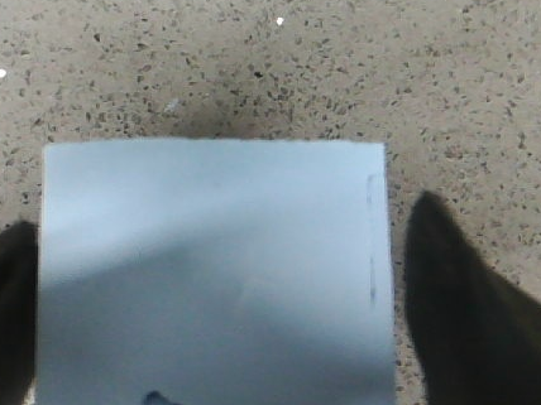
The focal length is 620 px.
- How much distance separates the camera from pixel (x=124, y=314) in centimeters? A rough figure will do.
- 10 cm
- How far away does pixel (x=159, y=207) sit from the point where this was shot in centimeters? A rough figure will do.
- 10 cm
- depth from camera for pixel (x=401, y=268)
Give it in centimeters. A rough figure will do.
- 23 cm
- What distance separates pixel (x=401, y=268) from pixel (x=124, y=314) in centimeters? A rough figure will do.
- 15 cm
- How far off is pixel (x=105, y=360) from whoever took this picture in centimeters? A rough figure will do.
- 10 cm
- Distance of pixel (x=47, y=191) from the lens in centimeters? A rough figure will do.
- 10 cm
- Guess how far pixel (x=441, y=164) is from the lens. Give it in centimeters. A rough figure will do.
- 24 cm
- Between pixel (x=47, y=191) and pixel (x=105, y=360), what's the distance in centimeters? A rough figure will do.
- 3 cm
